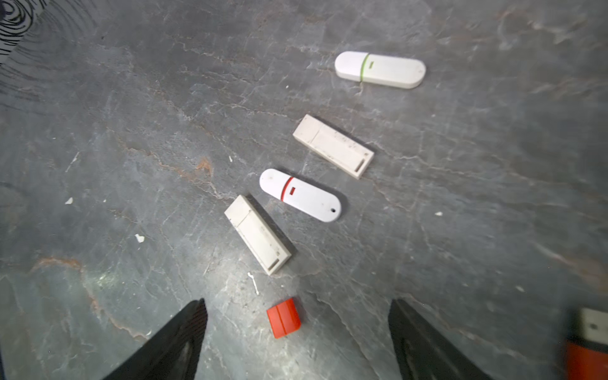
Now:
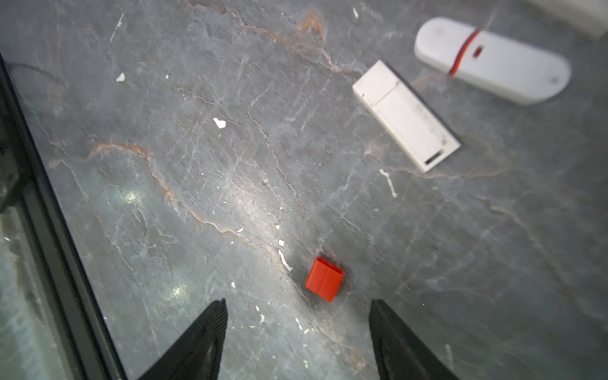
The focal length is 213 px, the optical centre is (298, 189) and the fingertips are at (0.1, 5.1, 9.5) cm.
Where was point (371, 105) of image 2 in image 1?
[235, 226]
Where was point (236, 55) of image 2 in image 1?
[154, 185]
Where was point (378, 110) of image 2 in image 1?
[239, 230]
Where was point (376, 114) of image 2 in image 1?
[238, 233]
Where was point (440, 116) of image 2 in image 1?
[281, 231]
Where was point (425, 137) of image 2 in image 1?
[267, 250]
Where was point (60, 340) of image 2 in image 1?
out of view
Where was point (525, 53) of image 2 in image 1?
[317, 192]
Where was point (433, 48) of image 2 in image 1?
[268, 188]
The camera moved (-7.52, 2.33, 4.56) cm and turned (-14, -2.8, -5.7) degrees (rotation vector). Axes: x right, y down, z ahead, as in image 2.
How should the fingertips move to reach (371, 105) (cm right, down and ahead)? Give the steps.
In image 1: (235, 226)
Lens distortion: small
Without the rotation = (235, 226) rotated by (14, 2.8, 5.7) degrees = (246, 168)
Disparity in x = 246 - 371 = -125 px
Pixels from centre = 246 - 298 = -52 px
Depth = (focal length * move right - pixels from centre * move ahead) / disparity = (213 * (-7.52) - (-52) * 4.56) / (-125) = (-1601.76 - (-237.12)) / (-125) = -1364.64 / (-125) = 10.9 cm
Right of the camera ≈ 3.8 cm
Down from the camera ≈ -4.0 cm
From the fingertips = (right, down, depth) - fingertips = (3.8, -4.0, 10.9) - (0.1, 5.1, 9.5) = (3.7, -9.1, 1.4) cm
Between the fingers? no
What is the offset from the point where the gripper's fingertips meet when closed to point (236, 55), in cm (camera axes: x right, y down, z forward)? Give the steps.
In image 1: (154, 185)
Lens distortion: small
Without the rotation = (154, 185) rotated by (14, 2.8, 5.7) degrees = (167, 118)
Disparity in x = 167 - 236 = -69 px
Pixels from centre = 167 - 298 = -131 px
Depth = (focal length * move right - pixels from centre * move ahead) / disparity = (213 * (-7.52) - (-131) * 4.56) / (-69) = (-1601.76 - (-597.36)) / (-69) = -1004.4 / (-69) = 14.6 cm
Right of the camera ≈ -4.2 cm
Down from the camera ≈ -8.6 cm
From the fingertips = (right, down, depth) - fingertips = (-4.2, -8.6, 14.6) - (0.1, 5.1, 9.5) = (-4.3, -13.7, 5.1) cm
Between the fingers? no
